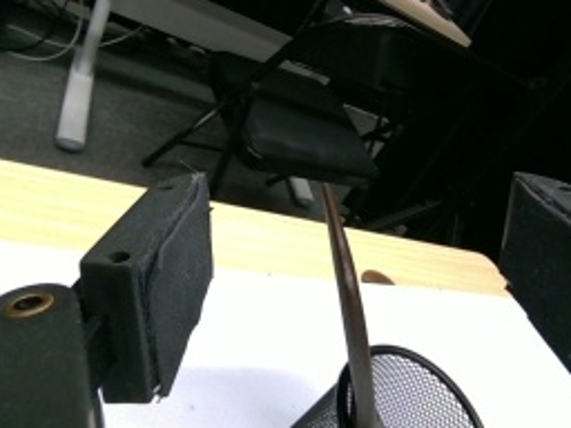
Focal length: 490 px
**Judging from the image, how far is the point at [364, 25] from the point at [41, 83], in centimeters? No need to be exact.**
111 centimeters

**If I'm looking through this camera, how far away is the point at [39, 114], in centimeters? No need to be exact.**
140 centimeters

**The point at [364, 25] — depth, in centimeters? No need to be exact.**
80 centimeters

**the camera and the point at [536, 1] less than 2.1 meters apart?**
yes

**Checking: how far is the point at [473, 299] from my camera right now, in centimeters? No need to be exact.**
52 centimeters

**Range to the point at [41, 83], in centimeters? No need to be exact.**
150 centimeters

